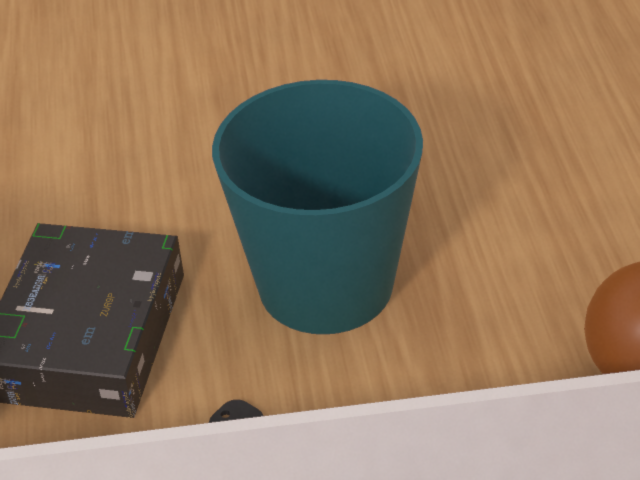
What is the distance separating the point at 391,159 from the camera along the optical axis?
59.2 cm

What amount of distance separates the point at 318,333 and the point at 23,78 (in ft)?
0.84

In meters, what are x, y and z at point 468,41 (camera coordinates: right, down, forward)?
(0.083, -0.111, 0.751)

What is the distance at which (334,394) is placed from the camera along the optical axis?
57.2 centimetres

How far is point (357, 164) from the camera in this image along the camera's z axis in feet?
2.00

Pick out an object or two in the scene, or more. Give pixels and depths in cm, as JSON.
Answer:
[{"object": "cup", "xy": [320, 170], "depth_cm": 61.6}]

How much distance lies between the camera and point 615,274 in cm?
54.9

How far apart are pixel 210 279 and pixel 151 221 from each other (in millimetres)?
52

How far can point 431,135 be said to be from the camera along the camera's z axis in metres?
0.69

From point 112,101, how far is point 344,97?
182mm

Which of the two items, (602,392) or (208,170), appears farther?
(208,170)

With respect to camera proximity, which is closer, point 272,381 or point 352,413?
point 352,413

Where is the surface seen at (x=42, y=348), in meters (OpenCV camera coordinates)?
(-0.116, 0.045, 0.562)

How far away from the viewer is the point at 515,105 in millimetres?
708

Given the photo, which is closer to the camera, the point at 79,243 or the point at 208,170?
the point at 79,243

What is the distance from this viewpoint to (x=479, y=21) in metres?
0.77

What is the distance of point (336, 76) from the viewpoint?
0.73 meters

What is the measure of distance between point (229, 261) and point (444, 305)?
4.10 inches
